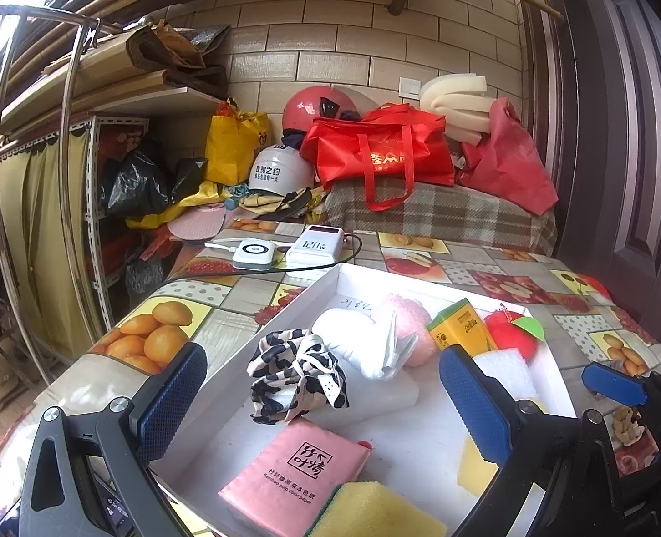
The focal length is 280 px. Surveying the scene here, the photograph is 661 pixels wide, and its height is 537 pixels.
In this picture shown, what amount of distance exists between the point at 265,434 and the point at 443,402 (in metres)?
0.140

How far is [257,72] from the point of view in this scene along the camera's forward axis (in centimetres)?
87.9

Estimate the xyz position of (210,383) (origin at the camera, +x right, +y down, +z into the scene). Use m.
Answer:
(-0.073, 0.070, 0.149)

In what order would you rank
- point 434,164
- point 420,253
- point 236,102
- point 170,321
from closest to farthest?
1. point 170,321
2. point 420,253
3. point 434,164
4. point 236,102

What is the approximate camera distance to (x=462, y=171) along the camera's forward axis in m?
0.801

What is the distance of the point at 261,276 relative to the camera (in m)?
0.376

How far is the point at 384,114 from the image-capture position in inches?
27.65

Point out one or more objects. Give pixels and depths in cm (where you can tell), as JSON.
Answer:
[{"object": "cow-print scrunchie", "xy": [296, 376], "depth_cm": 15.2}, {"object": "yellow-green sponge", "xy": [372, 526]}, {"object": "pink tissue pack", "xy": [296, 468], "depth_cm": 11.3}, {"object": "white tray", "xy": [327, 279], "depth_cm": 31.7}]

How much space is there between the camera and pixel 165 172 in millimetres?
782

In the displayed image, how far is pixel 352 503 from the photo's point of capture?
0.083m

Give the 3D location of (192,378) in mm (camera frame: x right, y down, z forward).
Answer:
(-51, 41, 90)

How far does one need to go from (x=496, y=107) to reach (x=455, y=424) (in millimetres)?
817

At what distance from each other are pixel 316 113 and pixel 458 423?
0.812 m

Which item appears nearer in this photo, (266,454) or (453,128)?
(266,454)

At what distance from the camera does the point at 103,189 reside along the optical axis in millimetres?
658

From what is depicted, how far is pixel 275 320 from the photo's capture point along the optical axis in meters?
0.223

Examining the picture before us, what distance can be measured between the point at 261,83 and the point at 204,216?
0.590 metres

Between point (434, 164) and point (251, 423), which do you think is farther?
point (434, 164)
